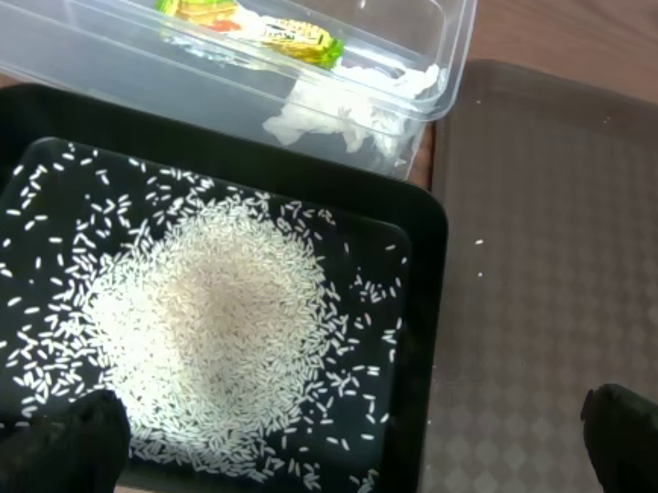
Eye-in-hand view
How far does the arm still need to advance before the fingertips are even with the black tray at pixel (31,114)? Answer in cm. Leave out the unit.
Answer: 21.7
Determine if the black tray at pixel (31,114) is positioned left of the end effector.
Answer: Yes.
